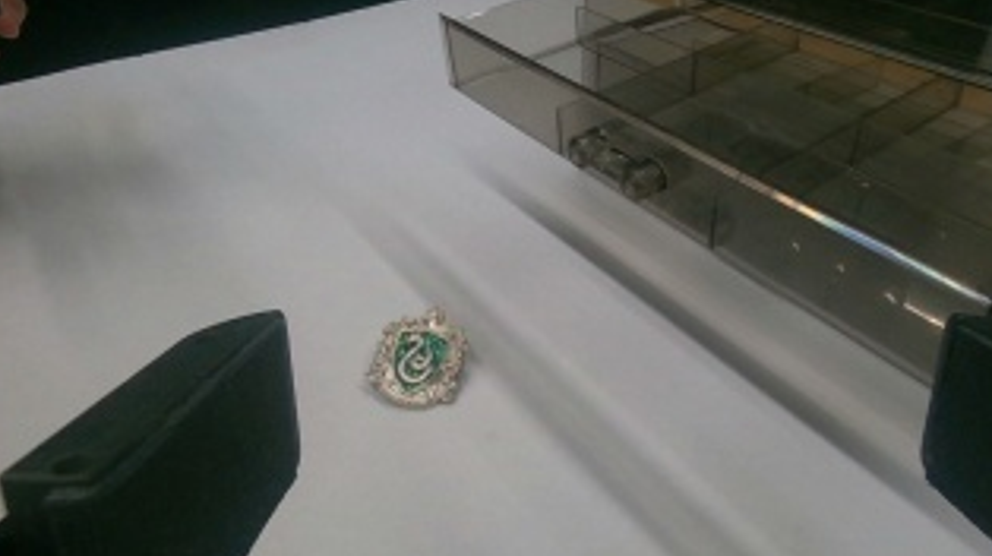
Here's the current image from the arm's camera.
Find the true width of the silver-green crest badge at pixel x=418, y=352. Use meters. Around 0.032 m across.
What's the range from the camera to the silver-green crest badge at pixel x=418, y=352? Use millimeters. Approximately 249 mm.
